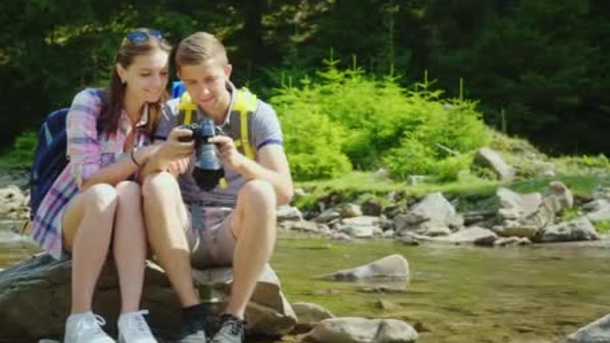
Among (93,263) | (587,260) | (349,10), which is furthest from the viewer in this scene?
(349,10)

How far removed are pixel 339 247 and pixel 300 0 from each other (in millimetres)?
15767

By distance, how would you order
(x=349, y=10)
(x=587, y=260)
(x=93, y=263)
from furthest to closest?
1. (x=349, y=10)
2. (x=587, y=260)
3. (x=93, y=263)

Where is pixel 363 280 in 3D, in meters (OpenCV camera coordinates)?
(0.34, 0.63, 5.63)

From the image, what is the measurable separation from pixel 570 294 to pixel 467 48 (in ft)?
42.5

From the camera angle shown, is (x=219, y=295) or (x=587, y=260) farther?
(x=587, y=260)

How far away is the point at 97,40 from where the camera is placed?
19.7m

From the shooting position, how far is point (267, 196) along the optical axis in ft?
11.2

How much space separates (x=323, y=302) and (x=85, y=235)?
166cm

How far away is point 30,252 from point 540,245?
399cm

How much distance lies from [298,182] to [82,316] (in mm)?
8630

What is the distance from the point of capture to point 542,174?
11014 mm

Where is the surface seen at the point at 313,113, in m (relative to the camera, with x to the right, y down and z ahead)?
(0.11, -0.81, 13.60)

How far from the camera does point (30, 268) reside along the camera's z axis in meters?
3.82

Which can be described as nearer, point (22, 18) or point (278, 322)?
point (278, 322)

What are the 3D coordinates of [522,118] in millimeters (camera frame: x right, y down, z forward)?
(3665, -894, 16472)

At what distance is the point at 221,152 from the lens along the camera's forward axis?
3421 mm

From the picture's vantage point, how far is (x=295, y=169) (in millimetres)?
12285

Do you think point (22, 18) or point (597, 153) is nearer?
point (597, 153)

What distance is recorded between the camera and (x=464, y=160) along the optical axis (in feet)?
36.3

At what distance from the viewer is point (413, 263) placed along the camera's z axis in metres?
6.62

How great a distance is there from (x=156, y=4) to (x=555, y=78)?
27.7ft

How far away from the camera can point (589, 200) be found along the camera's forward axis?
9.29 metres
